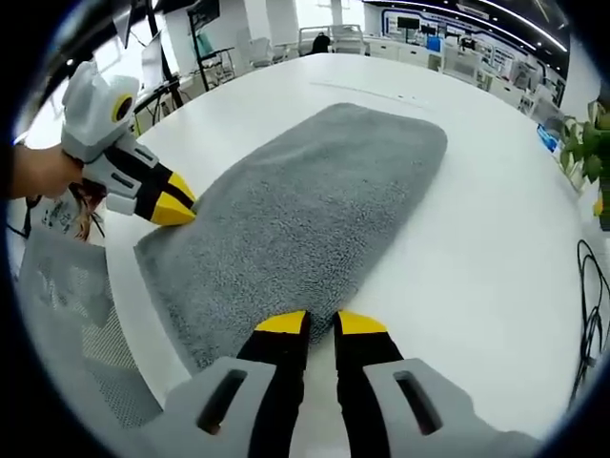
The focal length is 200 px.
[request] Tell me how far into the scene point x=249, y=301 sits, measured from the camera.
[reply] 124 millimetres
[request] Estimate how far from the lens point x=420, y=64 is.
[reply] 1580 millimetres
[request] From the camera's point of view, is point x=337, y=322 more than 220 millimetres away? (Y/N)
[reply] N
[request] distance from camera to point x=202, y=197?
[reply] 195 millimetres
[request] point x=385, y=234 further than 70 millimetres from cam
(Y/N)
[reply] Y
